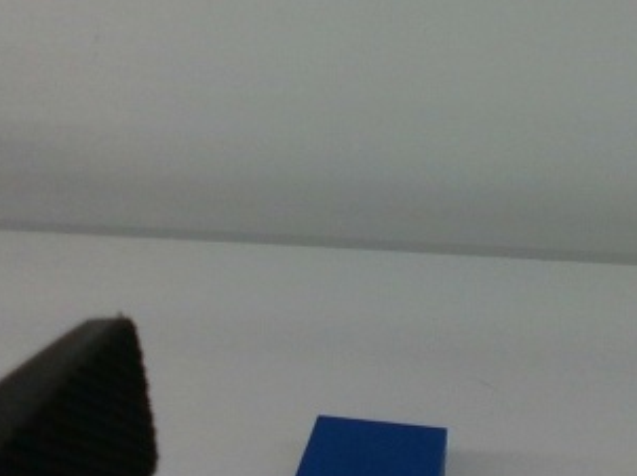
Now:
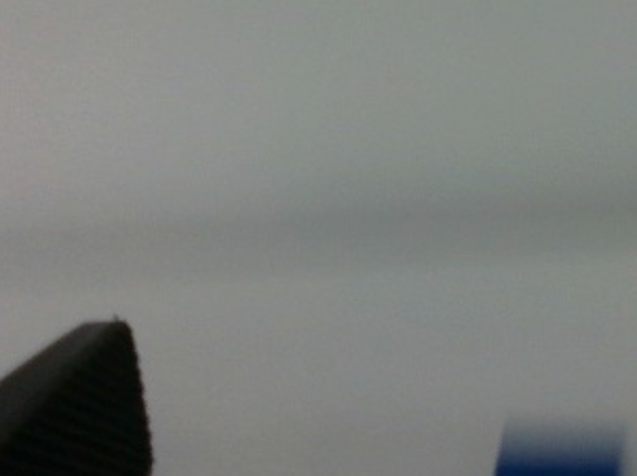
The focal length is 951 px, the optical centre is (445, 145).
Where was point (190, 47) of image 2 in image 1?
[49, 0]
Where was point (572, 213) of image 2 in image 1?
[419, 244]
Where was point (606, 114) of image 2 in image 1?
[467, 144]
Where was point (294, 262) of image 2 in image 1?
[117, 243]
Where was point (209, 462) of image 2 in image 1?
out of view
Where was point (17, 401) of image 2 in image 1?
on the gripper
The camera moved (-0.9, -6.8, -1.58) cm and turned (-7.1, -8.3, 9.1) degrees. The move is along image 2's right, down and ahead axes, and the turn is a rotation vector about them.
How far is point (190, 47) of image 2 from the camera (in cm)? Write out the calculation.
In image 1: (49, 0)
Lens distortion: small
With the camera's turn undone = (49, 0) rotated by (7.1, 8.3, -9.1) degrees = (169, -60)
Shift in y = -60 - 47 = -107 px
Pixels from centre = -60 - 145 = -205 px
Depth = (focal length * move down - pixels from centre * move ahead) / shift = (951 * (-6.8) - (-205) * (-1.58)) / (-107) = (-6466.8 - 323.9) / (-107) = -6790.7 / (-107) = 63.5 cm
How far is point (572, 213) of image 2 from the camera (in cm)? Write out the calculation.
In image 1: (419, 244)
Lens distortion: small
With the camera's turn undone = (419, 244) rotated by (7.1, 8.3, -9.1) degrees = (563, 118)
Shift in y = 118 - 213 = -95 px
Pixels from centre = 118 - 145 = -27 px
Depth = (focal length * move down - pixels from centre * move ahead) / shift = (951 * (-6.8) - (-27) * (-1.58)) / (-95) = (-6466.8 - 42.66) / (-95) = -6509.46 / (-95) = 68.5 cm
